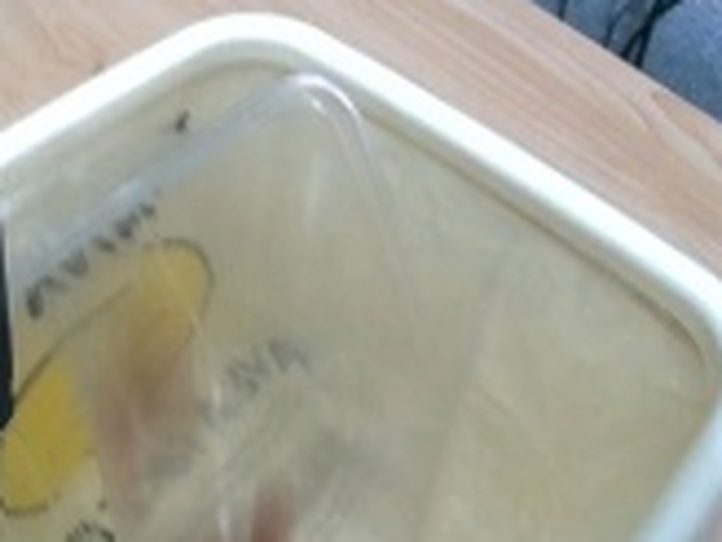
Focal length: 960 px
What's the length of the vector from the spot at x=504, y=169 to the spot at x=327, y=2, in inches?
11.4
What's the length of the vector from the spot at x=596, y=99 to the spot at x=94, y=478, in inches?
11.3
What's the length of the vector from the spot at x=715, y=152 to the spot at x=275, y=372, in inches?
9.3
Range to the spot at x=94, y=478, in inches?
11.3
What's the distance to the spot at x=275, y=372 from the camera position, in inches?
12.5
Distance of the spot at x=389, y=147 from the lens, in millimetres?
235
